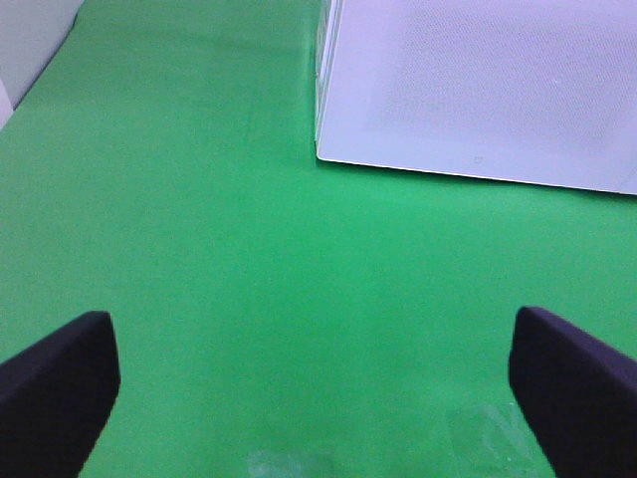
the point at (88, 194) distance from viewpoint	484 millimeters
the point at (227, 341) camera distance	395 millimeters
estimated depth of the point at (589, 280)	474 millimeters
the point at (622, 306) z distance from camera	458 millimeters
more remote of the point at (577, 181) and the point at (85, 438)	The point at (577, 181)
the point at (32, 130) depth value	537 millimeters
